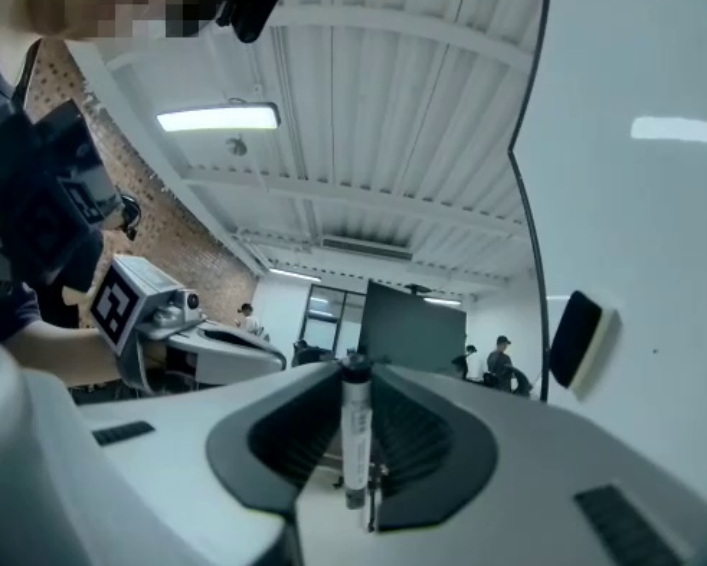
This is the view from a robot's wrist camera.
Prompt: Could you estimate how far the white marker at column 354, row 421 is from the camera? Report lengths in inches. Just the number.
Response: 4.1

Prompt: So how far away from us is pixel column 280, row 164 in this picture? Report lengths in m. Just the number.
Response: 2.190

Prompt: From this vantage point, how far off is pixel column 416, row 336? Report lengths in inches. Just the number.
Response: 66.9

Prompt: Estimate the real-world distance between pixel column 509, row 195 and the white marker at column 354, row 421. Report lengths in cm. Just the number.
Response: 278.7

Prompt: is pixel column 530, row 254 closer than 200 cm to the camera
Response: No.

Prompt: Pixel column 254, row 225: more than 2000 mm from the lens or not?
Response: Yes.

